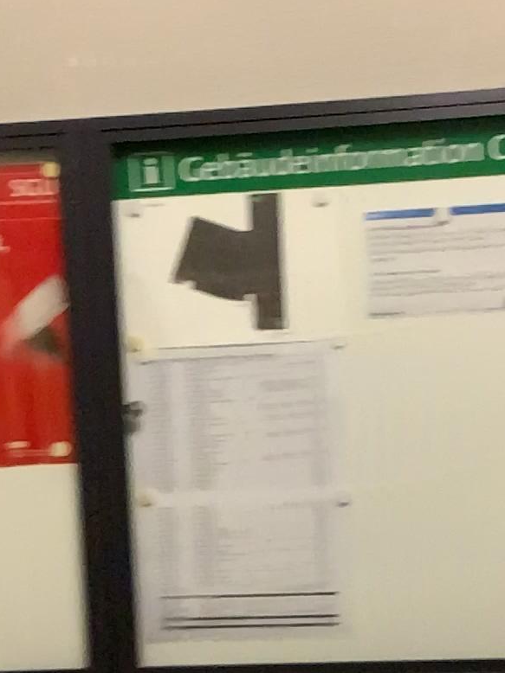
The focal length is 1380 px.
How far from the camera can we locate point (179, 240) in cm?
270

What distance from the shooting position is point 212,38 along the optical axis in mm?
2705

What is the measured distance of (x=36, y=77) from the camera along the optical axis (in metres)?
2.75

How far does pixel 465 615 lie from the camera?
2631 mm

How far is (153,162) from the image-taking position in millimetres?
2711

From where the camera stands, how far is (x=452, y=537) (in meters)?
2.63

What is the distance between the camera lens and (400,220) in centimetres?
265

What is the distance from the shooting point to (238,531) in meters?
2.68
